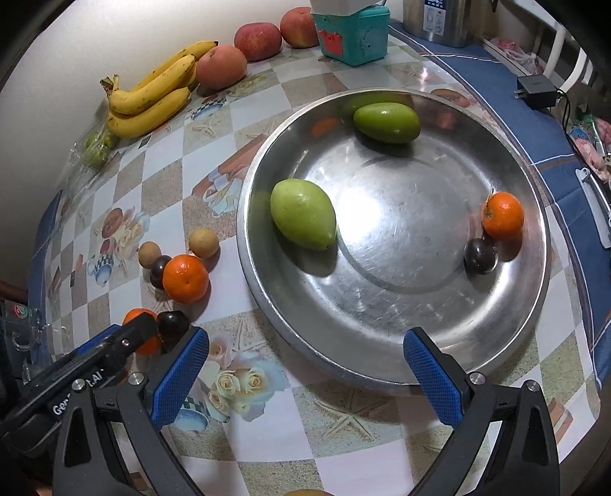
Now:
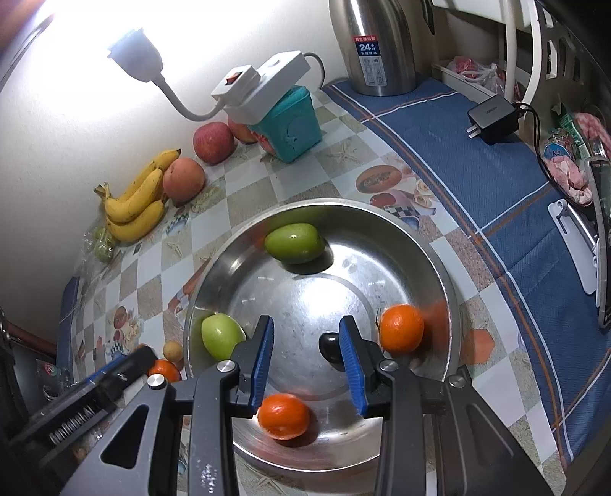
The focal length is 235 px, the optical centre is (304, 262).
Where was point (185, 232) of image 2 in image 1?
[220, 114]
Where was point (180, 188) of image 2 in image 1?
[222, 70]
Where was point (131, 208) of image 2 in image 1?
[148, 94]
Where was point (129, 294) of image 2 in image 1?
[128, 191]
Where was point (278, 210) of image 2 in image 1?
[369, 90]
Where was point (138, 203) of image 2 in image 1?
[158, 88]
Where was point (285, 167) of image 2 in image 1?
[349, 69]
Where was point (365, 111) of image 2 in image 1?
[423, 48]
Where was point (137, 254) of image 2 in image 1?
[144, 146]
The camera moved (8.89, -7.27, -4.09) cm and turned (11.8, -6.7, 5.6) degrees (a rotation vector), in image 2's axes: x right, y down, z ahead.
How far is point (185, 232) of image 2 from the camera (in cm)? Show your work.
Same point in image 1: (220, 114)
Lens distortion: too large to triangulate
Depth by eye ≈ 30.9 cm
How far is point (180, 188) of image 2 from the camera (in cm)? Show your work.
Same point in image 1: (222, 70)
Lens distortion: too large to triangulate
Depth by eye ≈ 31.0 cm
